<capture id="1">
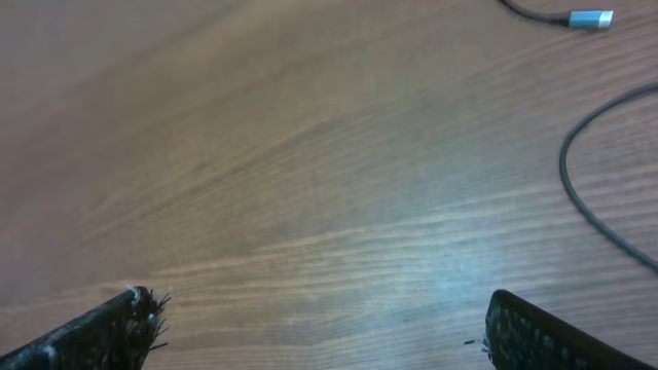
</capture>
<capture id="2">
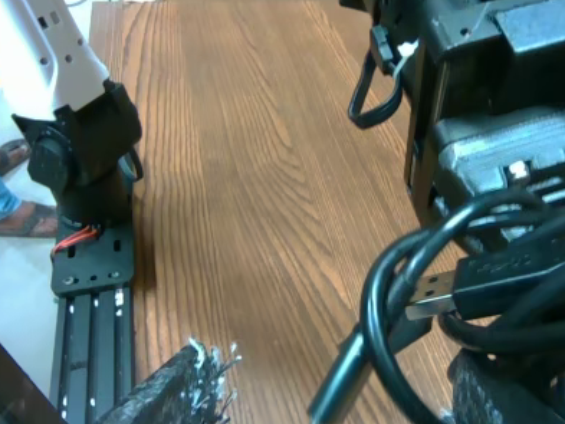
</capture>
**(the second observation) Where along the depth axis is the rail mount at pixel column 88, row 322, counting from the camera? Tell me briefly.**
Around 0.426 meters.

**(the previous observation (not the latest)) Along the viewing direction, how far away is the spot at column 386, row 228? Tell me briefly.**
I'd say 0.288 meters.

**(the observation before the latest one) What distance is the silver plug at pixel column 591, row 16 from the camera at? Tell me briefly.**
Its depth is about 0.271 meters.

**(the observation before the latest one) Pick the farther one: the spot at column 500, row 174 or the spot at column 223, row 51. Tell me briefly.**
the spot at column 223, row 51

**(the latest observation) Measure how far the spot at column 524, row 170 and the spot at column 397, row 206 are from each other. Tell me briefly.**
Somewhere around 0.447 meters.

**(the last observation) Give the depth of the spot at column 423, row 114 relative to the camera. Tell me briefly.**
The depth is 0.154 meters.

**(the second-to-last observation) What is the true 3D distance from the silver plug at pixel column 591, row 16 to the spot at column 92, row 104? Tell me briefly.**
I'd say 0.686 meters.

